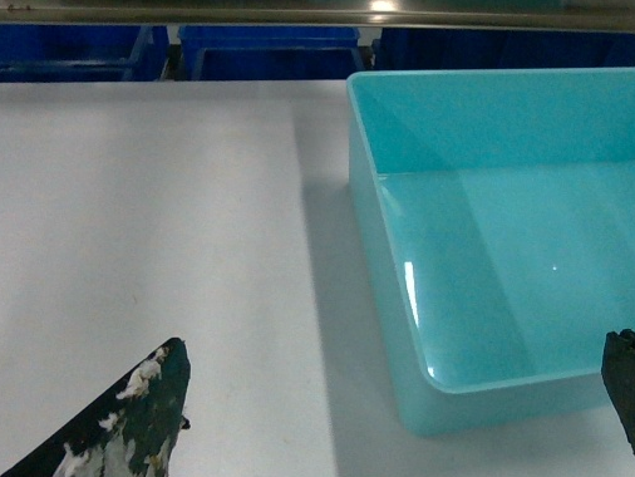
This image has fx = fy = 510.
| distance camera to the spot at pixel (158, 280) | 0.369 meters. |
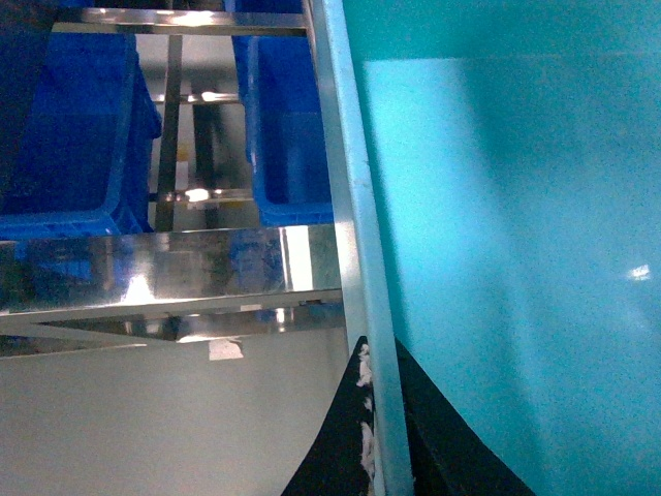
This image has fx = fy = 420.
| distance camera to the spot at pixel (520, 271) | 0.175 meters. |
